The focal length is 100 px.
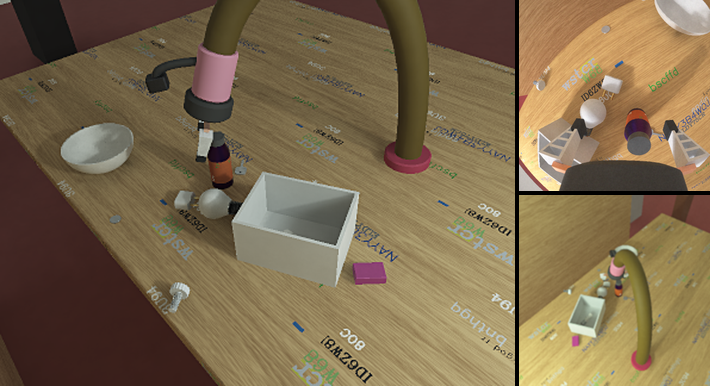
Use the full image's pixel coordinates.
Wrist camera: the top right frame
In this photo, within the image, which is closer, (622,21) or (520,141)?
(622,21)

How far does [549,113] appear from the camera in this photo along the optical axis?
0.879 ft

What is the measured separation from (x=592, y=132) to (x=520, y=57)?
61.2 cm

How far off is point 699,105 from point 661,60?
14.7 centimetres

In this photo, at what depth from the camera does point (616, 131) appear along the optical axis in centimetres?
23.6

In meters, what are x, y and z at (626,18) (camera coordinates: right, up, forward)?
(0.022, 0.182, 0.196)

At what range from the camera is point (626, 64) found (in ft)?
0.693

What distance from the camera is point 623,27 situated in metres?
0.201

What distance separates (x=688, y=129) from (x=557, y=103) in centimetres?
35.2

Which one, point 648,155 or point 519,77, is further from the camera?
point 519,77

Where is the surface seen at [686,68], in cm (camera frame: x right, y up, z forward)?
(16.0, 6.1, 18.7)

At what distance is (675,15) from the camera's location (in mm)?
167

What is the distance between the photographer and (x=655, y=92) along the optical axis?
208mm

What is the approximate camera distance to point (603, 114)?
0.194 meters

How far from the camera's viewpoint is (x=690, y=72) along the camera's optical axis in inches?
7.33

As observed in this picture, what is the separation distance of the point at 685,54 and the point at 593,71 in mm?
216

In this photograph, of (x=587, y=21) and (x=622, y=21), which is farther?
(x=587, y=21)
